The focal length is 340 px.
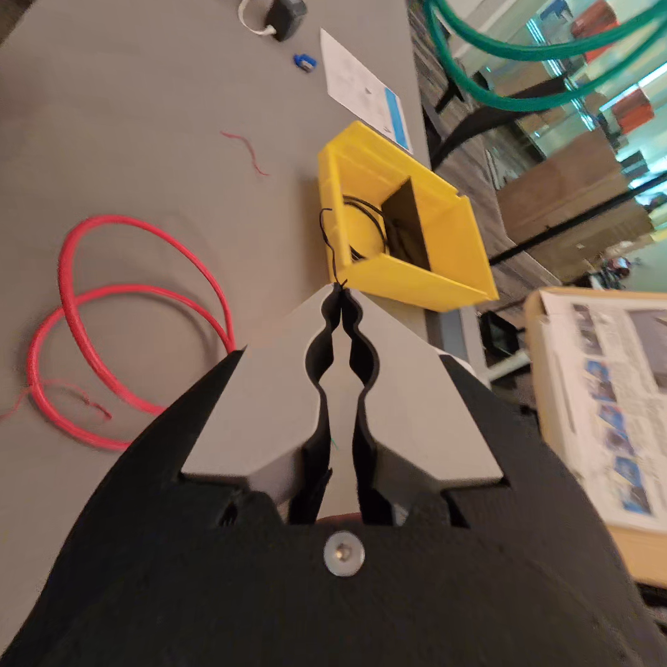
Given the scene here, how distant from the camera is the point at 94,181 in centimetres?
31.2

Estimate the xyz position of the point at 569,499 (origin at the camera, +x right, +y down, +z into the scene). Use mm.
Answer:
(43, 30, 61)

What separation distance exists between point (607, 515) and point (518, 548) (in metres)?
0.390

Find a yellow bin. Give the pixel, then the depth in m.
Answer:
(457, 252), 0.612 m

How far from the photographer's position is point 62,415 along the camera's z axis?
0.249 meters

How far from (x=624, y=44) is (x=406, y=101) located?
517.6cm

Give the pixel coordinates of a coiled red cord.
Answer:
(123, 326)

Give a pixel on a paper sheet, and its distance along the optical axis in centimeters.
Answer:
(358, 92), 79.1 centimeters

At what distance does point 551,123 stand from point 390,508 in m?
6.071

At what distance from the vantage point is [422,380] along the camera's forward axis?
0.282ft

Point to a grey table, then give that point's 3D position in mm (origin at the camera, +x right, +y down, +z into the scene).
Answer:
[123,105], at (-222, -242, 355)

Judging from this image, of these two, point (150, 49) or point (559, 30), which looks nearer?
point (150, 49)

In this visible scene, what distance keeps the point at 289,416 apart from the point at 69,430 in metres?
0.247

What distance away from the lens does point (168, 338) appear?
12.21 inches

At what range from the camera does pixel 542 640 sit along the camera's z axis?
0.042 m

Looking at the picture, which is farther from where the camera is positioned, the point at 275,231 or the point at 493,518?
the point at 275,231

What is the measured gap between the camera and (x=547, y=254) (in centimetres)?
351.1

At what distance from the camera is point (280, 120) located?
510 millimetres

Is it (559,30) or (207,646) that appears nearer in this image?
(207,646)

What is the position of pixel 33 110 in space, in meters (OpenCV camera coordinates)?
(-0.265, -0.197, 0.299)

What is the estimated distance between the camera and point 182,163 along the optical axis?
1.238 ft
